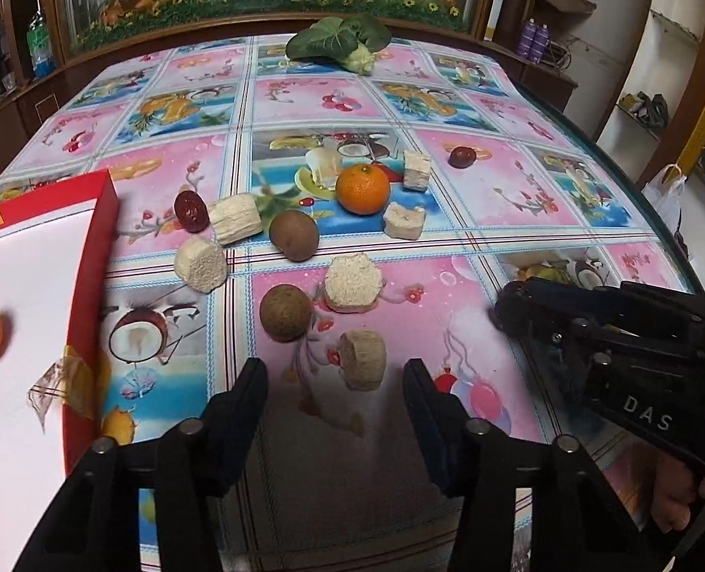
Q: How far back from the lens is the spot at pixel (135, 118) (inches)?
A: 9.7 inches
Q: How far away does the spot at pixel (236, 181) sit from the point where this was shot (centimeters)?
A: 19.7 centimeters
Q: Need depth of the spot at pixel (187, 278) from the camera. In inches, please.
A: 5.1 inches
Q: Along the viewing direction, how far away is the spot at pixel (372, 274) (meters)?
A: 0.144 meters
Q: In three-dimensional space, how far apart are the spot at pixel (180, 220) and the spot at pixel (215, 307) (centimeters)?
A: 6.1 centimeters
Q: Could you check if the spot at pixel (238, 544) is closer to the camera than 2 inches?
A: nope
